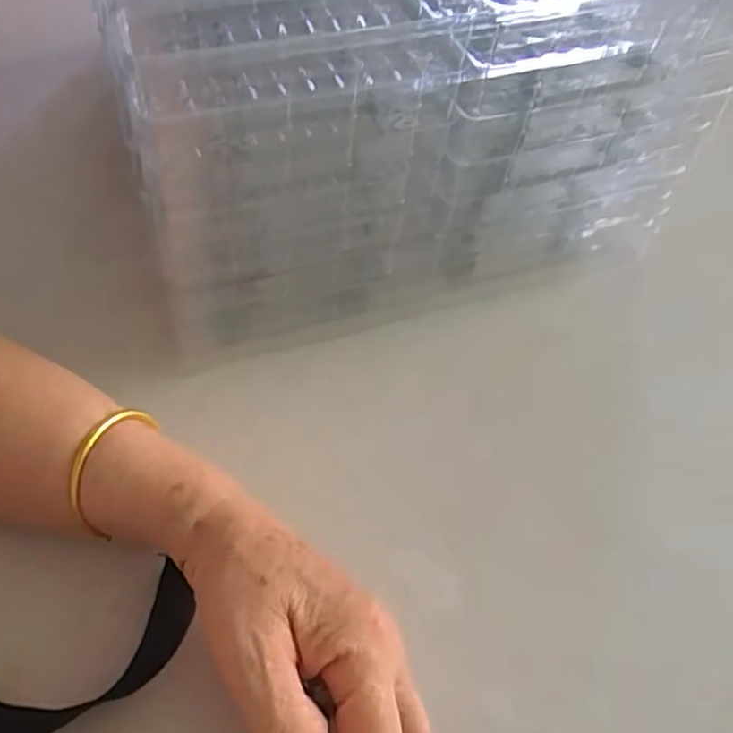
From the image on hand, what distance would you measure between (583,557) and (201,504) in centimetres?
20.8

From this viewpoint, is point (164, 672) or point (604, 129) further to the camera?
point (604, 129)

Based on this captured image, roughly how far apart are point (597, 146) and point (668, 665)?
283mm

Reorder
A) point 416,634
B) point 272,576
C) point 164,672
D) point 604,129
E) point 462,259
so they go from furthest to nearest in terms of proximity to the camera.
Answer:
1. point 462,259
2. point 604,129
3. point 416,634
4. point 164,672
5. point 272,576

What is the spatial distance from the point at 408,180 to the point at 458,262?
89 millimetres

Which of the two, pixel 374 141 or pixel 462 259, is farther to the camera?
pixel 462 259

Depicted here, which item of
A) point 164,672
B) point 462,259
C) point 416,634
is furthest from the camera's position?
point 462,259

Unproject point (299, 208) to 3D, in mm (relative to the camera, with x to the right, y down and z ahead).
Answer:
(-39, -87, 348)

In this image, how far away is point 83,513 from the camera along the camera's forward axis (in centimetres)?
30.9

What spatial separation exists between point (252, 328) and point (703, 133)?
0.296 m

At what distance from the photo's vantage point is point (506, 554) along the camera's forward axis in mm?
367

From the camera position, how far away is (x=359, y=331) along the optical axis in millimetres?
442

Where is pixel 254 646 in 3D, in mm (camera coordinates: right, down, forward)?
(-43, 102, 239)

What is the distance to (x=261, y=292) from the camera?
1.298 ft

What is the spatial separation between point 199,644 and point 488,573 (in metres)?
0.155

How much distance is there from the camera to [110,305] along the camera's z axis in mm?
449

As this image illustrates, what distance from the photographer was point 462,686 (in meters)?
0.332

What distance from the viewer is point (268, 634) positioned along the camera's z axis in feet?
0.794

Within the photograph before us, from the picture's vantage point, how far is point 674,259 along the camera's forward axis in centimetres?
48.6

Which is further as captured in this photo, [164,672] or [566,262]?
[566,262]

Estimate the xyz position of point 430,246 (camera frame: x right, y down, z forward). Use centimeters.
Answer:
(3.8, -7.8, 41.8)

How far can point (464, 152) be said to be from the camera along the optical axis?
36.3 centimetres

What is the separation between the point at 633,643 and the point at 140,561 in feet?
0.839
